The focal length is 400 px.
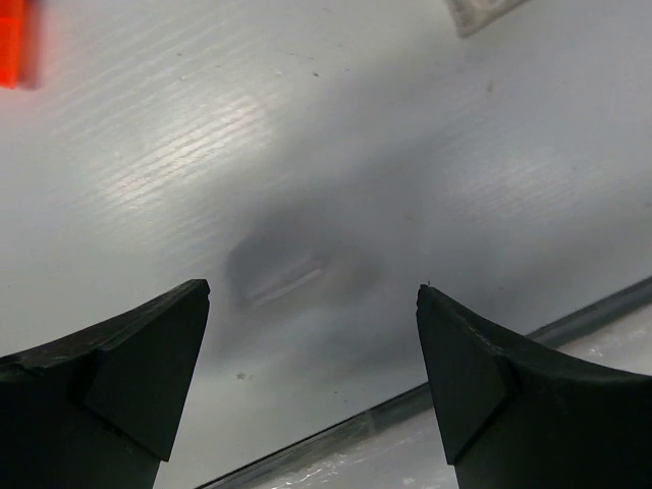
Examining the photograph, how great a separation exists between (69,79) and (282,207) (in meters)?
0.090

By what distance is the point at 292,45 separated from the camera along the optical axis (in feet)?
0.477

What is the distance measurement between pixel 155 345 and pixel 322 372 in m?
0.095

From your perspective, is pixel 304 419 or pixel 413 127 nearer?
pixel 413 127

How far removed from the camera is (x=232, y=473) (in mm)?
198

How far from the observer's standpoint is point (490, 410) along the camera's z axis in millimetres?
80

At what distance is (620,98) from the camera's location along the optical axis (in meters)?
0.157

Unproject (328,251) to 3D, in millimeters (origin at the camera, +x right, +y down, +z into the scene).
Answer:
(1, 1, 168)

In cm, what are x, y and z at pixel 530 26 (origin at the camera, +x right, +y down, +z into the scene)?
(7.6, -8.3, 14.8)

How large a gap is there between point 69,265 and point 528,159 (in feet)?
0.633

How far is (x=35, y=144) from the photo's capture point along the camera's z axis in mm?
150

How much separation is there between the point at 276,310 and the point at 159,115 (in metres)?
0.091

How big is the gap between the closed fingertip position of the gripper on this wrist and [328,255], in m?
0.025

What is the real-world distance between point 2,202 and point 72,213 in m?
0.026

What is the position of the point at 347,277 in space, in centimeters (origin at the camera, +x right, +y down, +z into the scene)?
(0.9, 1.3, 17.2)

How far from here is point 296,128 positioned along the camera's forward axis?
0.154 m

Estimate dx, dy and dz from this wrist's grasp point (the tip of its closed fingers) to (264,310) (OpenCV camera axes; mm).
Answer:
(-21, 10, 25)

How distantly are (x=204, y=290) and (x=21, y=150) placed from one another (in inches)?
3.46

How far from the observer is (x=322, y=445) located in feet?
0.642

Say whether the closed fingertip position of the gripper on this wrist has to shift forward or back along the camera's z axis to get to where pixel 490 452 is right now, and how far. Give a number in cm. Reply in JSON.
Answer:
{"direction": "back", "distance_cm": 6.8}

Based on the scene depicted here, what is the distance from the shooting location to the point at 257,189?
159 millimetres

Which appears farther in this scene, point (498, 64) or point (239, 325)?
point (239, 325)

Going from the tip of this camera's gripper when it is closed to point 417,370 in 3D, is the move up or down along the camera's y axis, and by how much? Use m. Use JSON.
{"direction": "down", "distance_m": 0.041}

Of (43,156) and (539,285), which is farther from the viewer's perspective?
(539,285)

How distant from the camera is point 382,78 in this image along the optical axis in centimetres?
15.0
